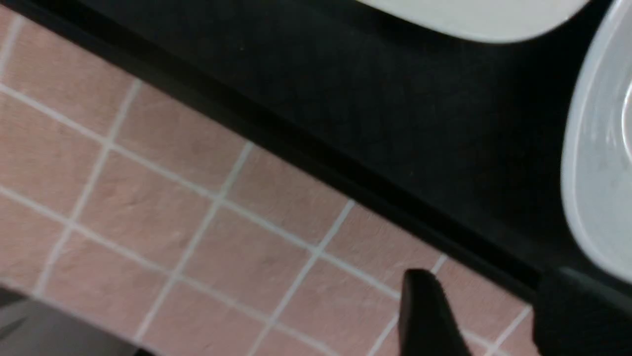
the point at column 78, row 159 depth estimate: 18.6 centimetres
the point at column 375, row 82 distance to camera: 17.3 centimetres
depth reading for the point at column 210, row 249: 20.0 centimetres
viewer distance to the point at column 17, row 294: 20.5 centimetres
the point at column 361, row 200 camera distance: 18.9 centimetres
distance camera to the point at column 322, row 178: 18.6 centimetres
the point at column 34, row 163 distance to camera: 18.6 centimetres
